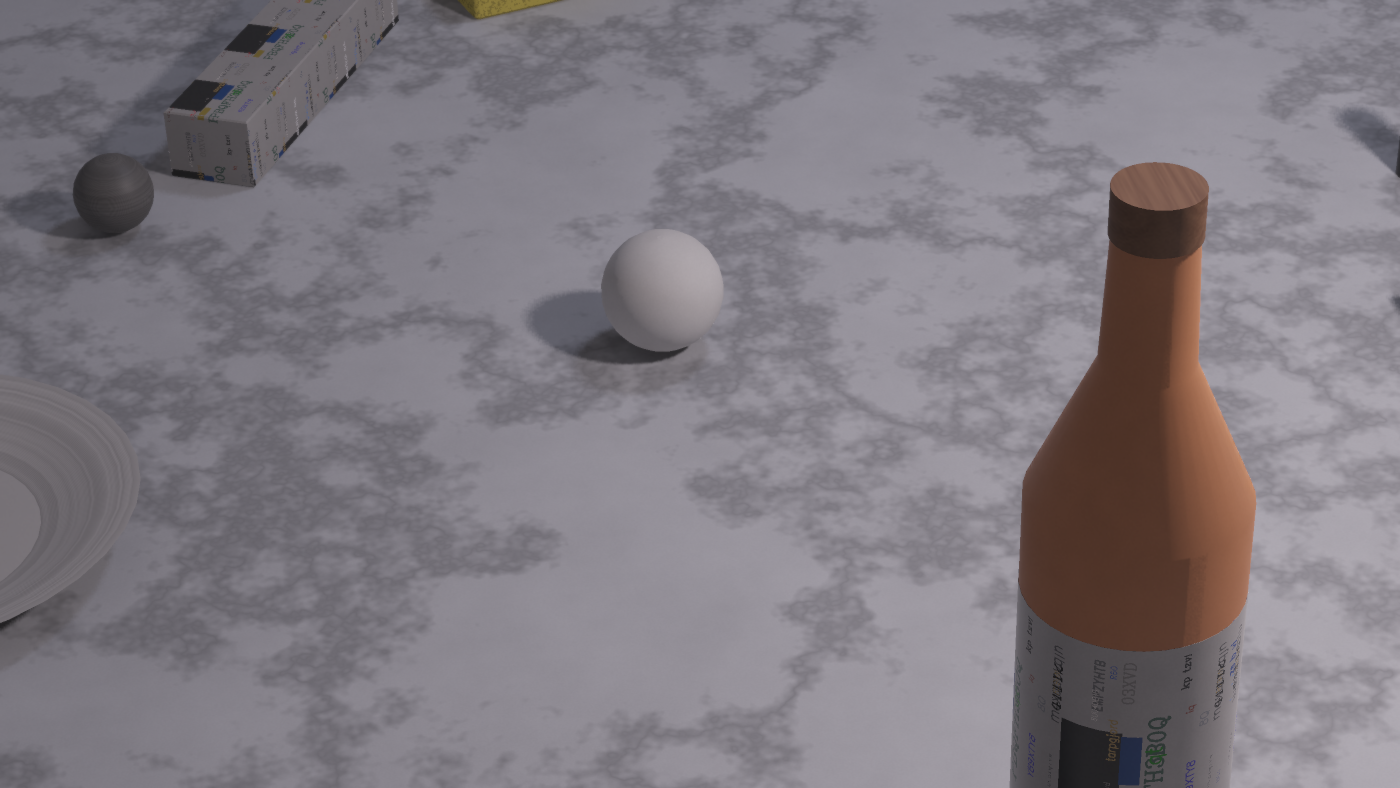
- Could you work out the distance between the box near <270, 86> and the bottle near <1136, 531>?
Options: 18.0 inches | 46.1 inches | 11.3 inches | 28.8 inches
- 28.8 inches
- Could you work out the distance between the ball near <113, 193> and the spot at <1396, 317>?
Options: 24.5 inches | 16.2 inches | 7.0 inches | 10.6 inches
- 24.5 inches
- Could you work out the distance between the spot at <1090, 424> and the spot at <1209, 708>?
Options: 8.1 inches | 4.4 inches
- 4.4 inches
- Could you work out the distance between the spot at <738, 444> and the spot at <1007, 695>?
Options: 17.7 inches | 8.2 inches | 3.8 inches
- 8.2 inches
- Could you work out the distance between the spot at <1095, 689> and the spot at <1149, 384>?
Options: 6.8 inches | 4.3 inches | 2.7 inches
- 4.3 inches
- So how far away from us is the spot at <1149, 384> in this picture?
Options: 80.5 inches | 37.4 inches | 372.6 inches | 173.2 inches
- 37.4 inches
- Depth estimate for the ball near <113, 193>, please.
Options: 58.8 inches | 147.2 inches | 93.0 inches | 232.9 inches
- 58.8 inches
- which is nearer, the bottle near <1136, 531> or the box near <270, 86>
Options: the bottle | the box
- the bottle
